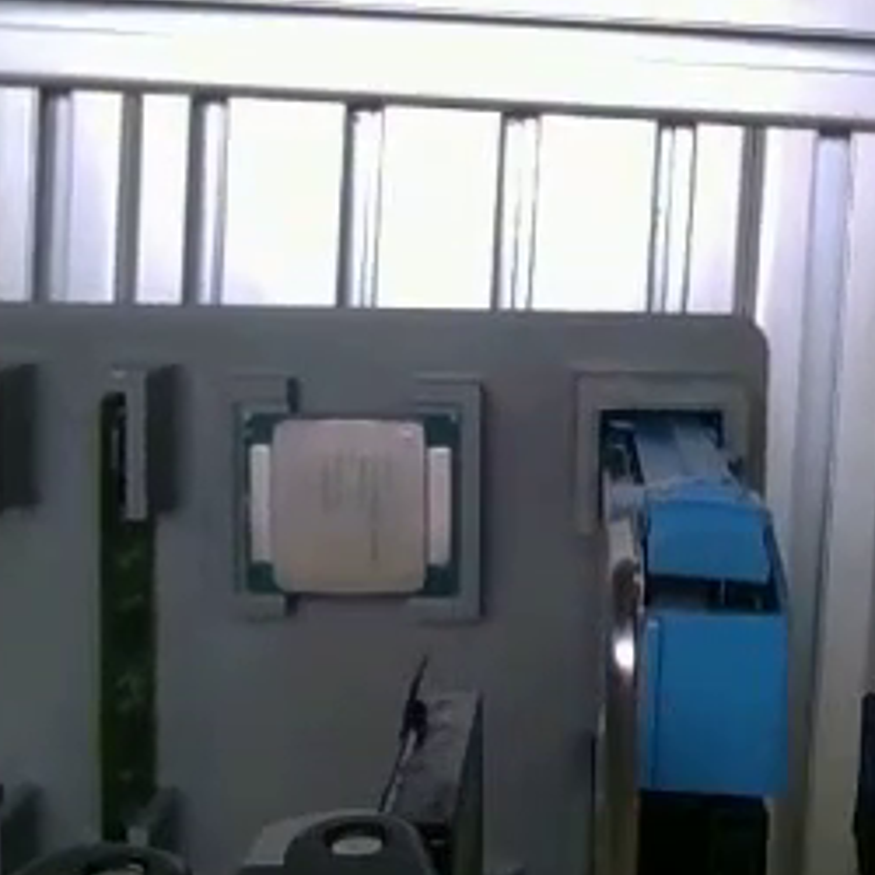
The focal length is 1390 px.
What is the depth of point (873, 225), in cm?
34.9
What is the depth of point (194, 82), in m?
0.347
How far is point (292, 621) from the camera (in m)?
0.345
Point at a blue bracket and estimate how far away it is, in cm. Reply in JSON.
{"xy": [715, 624], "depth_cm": 19.4}
